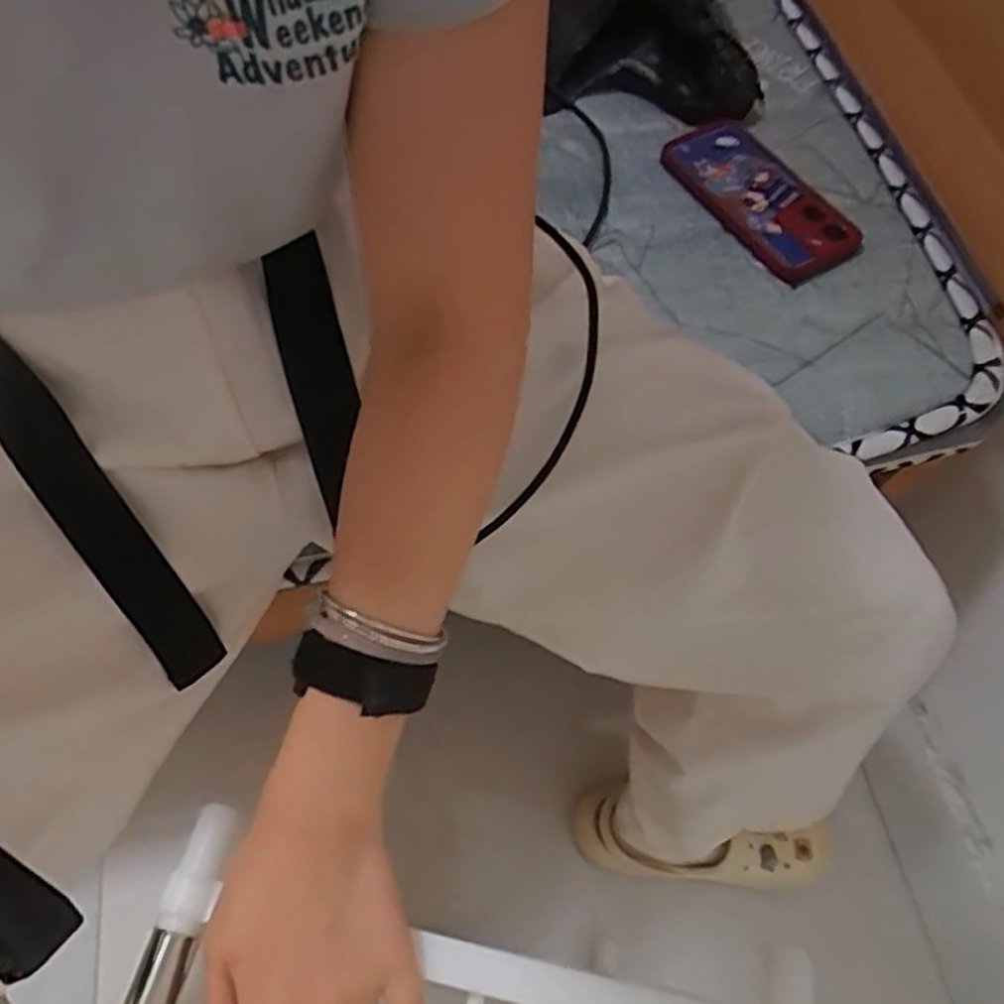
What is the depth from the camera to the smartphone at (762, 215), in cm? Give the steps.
Opposite edges: (683, 134), (834, 268)
Actual size across the line of sight ≈ 15.8 cm
Apparent size = √((834 − 683)² + (268 − 134)²) = 202 px
Focal length ≈ 740 px
Depth = focal length × actual size ÷ apparent size = 740 × 15.8 ÷ 202 = 57.9 cm
